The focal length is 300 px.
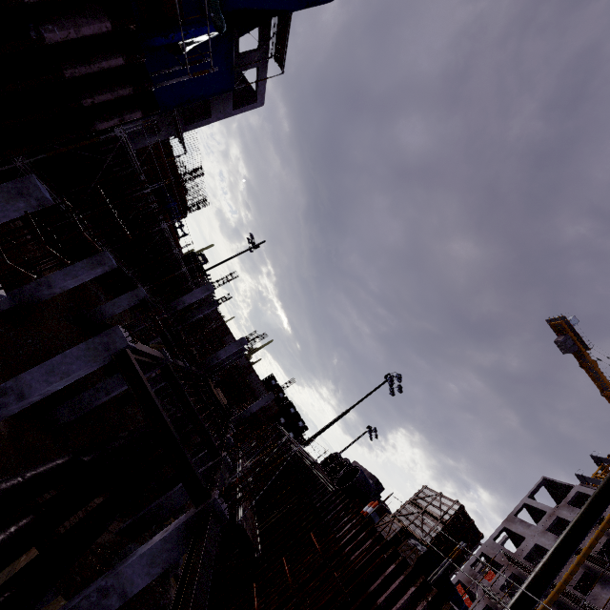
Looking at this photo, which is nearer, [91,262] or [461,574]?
[91,262]

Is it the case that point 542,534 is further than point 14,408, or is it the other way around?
point 542,534

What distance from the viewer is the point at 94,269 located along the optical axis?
510 inches

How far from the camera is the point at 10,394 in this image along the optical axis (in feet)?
23.4

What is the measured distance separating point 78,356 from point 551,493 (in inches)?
2068

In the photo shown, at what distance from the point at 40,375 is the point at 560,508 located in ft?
157

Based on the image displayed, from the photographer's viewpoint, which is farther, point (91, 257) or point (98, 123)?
point (91, 257)

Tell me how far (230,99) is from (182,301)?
1562 cm

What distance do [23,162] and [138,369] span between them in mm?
10375

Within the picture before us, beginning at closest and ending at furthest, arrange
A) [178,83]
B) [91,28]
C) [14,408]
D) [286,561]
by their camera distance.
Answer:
[286,561] → [91,28] → [14,408] → [178,83]

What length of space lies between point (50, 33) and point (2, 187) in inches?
248

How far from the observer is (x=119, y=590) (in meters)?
6.63

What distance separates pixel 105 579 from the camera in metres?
6.68

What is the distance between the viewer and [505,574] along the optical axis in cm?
3070

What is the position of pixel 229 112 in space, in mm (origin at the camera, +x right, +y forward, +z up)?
(-5955, 23969, 15093)

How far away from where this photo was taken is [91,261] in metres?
13.0

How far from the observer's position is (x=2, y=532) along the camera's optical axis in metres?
5.40

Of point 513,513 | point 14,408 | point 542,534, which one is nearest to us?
point 14,408

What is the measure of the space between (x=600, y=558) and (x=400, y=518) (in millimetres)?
28973

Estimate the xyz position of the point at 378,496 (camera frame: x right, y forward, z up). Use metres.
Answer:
(5.13, 21.19, -13.28)

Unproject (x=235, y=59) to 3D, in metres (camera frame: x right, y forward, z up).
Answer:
(-4.62, 20.41, 16.42)

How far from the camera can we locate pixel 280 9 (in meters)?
16.8

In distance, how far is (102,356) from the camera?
7.71 metres
